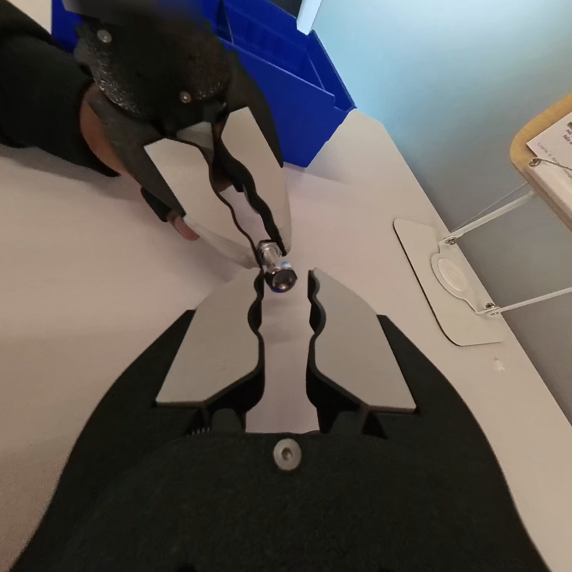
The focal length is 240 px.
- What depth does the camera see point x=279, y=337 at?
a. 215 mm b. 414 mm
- a.
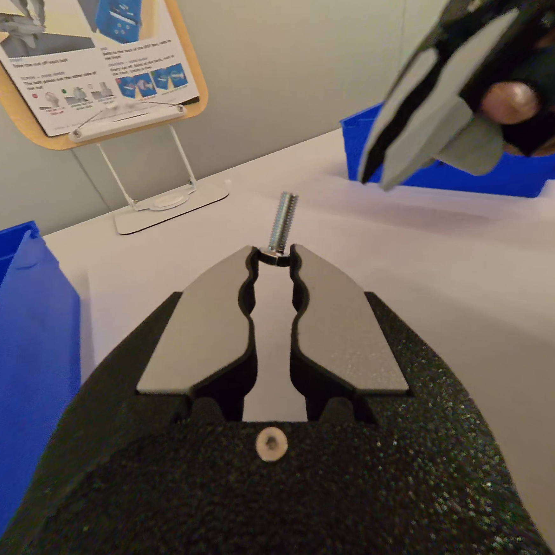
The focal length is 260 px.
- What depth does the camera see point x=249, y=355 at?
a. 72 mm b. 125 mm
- a.
